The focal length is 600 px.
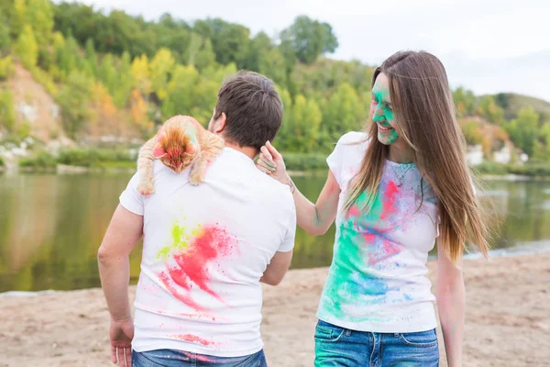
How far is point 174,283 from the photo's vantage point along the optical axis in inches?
65.6

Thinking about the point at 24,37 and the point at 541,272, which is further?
the point at 24,37

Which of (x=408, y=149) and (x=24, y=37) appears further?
(x=24, y=37)

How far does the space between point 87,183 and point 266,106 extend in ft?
106

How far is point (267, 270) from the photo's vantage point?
1963 mm

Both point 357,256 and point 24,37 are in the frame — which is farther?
point 24,37

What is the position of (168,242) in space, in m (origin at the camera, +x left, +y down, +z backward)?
(0.30, 0.17, -1.68)

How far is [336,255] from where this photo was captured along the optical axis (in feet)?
6.68

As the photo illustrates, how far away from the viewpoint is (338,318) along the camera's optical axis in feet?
6.35

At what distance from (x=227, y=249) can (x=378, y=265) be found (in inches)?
21.3

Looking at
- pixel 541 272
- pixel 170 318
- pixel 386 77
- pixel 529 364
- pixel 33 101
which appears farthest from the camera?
pixel 33 101

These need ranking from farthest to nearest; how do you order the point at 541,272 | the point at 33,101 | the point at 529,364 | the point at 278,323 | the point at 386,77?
1. the point at 33,101
2. the point at 541,272
3. the point at 278,323
4. the point at 529,364
5. the point at 386,77

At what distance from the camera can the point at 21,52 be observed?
7619 centimetres

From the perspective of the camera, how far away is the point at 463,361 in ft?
16.0

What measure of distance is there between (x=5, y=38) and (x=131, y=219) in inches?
3358

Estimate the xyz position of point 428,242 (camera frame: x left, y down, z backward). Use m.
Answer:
(-0.52, 0.20, -2.02)

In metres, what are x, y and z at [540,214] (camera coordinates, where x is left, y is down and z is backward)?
(-10.93, 1.27, -24.61)

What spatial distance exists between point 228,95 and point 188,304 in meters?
0.65

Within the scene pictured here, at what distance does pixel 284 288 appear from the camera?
313 inches

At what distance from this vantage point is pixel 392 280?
193cm

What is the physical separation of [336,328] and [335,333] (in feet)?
0.05

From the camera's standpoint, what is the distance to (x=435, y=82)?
6.30 ft

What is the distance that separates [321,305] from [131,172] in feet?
158
